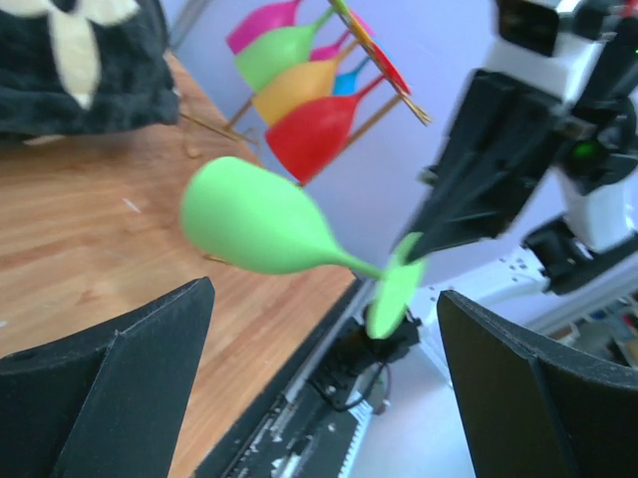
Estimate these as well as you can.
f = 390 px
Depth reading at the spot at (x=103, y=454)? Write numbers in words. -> eight centimetres
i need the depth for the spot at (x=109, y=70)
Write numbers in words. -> thirty-seven centimetres
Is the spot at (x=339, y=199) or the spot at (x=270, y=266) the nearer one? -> the spot at (x=270, y=266)
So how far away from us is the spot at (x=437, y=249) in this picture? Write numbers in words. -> twenty-six centimetres
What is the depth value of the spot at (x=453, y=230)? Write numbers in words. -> twenty-seven centimetres
